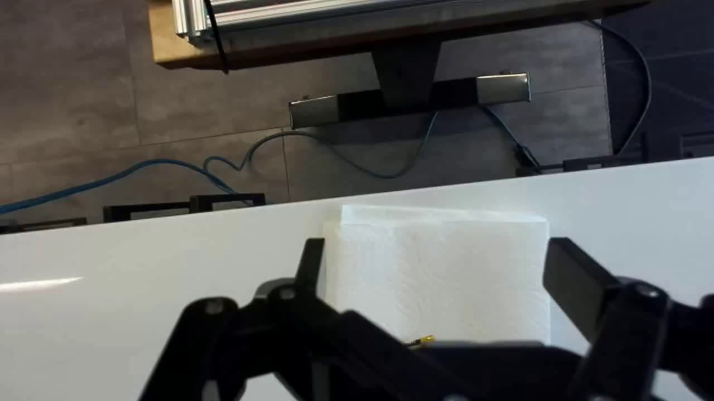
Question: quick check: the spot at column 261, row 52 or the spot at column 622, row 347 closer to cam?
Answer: spot at column 622, row 347

